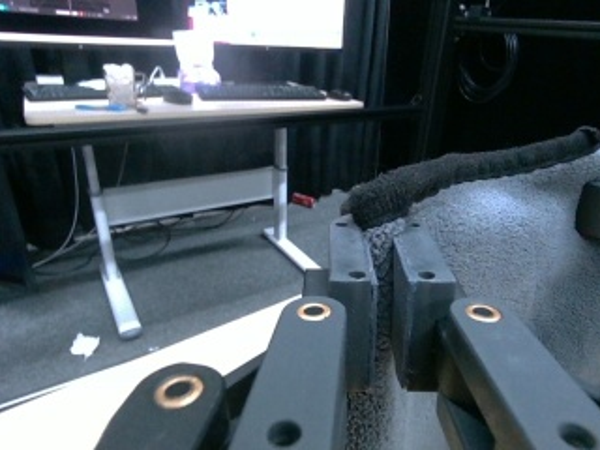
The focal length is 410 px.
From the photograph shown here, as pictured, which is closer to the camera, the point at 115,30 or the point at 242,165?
the point at 115,30

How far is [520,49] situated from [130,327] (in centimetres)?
153.3

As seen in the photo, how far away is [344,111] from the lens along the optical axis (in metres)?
1.249

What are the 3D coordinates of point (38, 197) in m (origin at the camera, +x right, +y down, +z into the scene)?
(-1.063, -0.111, 1.735)

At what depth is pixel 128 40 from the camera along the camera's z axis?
1.388m

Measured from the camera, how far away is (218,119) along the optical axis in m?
1.091

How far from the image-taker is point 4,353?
4.319 feet

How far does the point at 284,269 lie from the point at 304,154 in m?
0.812

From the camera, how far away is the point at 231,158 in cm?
210.8

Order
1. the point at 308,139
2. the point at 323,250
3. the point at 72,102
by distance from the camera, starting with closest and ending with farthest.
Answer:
the point at 72,102 → the point at 323,250 → the point at 308,139

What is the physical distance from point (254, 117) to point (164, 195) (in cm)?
70.3

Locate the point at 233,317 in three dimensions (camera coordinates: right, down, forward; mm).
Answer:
(-237, 335, 1487)

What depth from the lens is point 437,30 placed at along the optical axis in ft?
4.266

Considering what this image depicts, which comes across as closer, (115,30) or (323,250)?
(115,30)

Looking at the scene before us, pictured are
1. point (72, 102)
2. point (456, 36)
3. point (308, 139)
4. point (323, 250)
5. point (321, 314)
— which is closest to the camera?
point (321, 314)

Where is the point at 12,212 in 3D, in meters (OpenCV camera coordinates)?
(-0.882, -0.038, 1.313)

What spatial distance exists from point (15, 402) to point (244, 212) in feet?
4.325

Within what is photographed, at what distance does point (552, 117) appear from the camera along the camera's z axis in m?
1.164

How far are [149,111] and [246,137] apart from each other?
3.314 feet

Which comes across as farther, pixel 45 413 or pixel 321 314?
pixel 45 413

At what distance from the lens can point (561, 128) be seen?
114.6cm

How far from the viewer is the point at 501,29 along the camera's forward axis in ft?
3.880

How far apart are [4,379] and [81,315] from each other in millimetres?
292
